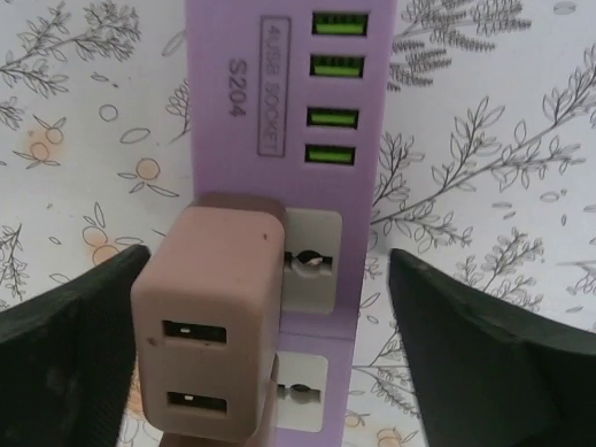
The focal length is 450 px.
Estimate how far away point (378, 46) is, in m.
0.104
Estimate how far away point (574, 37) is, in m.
0.123
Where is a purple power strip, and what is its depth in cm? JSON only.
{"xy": [292, 95], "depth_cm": 11.3}
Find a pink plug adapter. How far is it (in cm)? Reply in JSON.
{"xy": [209, 325], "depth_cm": 8.4}
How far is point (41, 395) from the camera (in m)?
0.081
